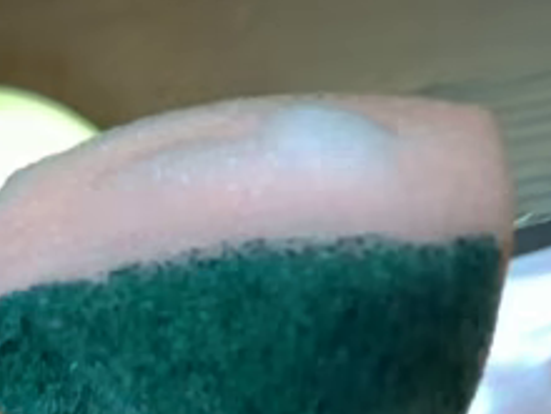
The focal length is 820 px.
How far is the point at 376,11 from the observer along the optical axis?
446mm

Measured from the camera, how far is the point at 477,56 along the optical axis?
0.423 m

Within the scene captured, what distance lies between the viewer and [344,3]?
1.486ft

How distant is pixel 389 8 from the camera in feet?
1.457

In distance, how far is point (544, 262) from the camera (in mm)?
381

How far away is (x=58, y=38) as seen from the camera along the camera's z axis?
0.506 m

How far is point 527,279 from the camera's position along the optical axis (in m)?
0.382

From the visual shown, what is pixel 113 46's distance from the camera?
1.616 ft

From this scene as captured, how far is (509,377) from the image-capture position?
37.5 cm
